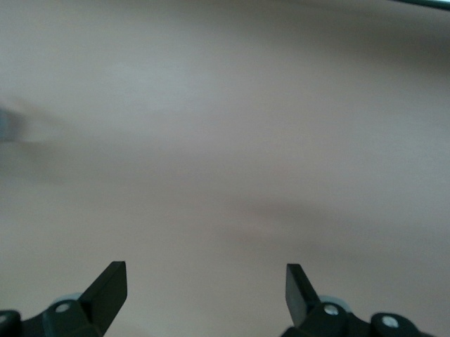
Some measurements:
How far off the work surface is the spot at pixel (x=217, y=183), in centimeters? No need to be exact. 0
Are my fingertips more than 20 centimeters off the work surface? Yes
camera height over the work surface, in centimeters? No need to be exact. 54
